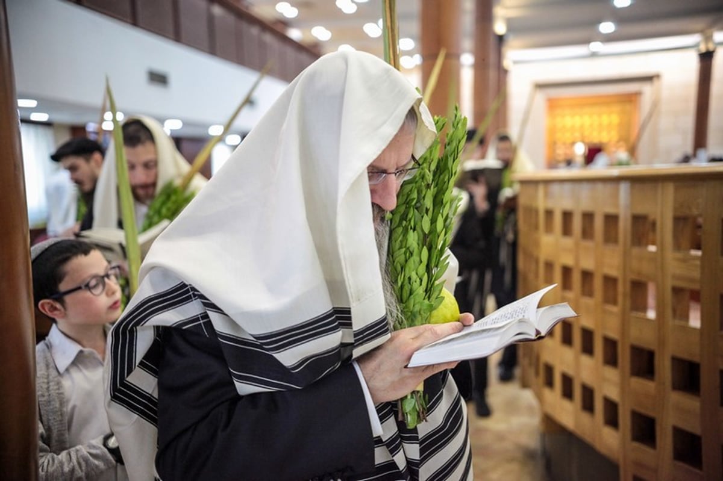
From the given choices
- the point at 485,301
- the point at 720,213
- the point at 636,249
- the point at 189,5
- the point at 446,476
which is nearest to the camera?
the point at 446,476

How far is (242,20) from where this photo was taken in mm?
8211

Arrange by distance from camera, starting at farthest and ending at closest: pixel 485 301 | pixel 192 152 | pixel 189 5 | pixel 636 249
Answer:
pixel 192 152
pixel 189 5
pixel 485 301
pixel 636 249

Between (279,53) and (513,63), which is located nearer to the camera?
(279,53)

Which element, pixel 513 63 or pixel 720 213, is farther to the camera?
pixel 513 63

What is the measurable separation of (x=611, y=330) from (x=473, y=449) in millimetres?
1235

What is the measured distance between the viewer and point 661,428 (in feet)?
7.06

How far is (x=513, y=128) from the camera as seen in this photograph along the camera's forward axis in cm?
1489

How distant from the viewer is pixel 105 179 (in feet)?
9.09

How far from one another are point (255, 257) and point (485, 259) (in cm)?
318

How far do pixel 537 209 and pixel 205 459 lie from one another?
2.65 meters

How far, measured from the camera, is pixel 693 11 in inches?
394

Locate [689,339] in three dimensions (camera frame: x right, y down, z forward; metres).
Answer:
(1.22, 0.37, 2.04)

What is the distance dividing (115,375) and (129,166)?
6.09 feet

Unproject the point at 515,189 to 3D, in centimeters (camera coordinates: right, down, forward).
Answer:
(134, -44, 477)

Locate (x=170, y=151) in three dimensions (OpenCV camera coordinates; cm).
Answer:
(-96, -45, 277)

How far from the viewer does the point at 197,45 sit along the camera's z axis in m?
7.05

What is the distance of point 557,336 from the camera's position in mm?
2906

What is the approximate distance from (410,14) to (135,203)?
6142 millimetres

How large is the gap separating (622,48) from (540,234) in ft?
39.7

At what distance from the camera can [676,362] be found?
211 centimetres

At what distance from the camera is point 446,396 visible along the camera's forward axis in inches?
50.4

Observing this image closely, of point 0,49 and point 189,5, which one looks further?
point 189,5
